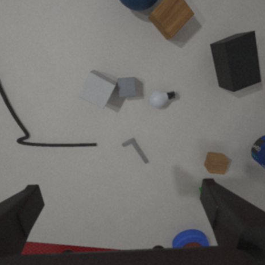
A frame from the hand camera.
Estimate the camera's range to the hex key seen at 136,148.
37.6 centimetres.

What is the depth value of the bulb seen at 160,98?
31.9 centimetres.

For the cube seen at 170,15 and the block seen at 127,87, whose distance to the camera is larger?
The block.

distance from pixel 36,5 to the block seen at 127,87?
17.4 centimetres.

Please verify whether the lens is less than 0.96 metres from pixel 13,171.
Yes.

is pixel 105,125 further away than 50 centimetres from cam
No.

